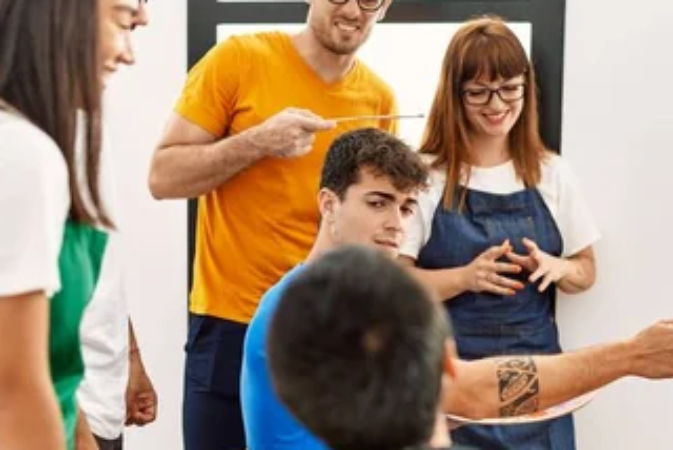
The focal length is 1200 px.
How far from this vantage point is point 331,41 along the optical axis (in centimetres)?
243

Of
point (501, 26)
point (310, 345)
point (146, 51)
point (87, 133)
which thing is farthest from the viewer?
point (146, 51)

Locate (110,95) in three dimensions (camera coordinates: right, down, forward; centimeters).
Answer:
(-54, -31, 289)

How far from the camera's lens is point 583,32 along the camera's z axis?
260 cm

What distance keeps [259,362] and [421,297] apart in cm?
68

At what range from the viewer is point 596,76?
260 cm

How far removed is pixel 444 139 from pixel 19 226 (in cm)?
155

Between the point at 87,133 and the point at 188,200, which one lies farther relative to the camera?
the point at 188,200

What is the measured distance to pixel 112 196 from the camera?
1.41 m

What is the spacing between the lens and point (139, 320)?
291 cm

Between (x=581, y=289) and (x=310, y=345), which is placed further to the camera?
(x=581, y=289)

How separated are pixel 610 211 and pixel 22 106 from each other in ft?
5.69

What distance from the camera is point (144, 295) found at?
114 inches

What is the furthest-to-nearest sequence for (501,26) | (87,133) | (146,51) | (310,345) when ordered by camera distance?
(146,51) → (501,26) → (87,133) → (310,345)

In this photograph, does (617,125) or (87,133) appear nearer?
(87,133)

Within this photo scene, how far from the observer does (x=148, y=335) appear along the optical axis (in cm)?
290

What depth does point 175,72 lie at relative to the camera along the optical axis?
2.86m

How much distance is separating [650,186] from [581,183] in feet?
0.49

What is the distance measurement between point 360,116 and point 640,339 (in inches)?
38.5

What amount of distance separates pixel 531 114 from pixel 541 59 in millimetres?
179

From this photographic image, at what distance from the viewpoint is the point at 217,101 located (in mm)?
2481

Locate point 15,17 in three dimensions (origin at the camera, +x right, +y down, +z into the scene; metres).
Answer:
(-0.29, -0.19, 1.12)

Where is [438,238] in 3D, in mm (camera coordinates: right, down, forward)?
(211, 28, 2463)
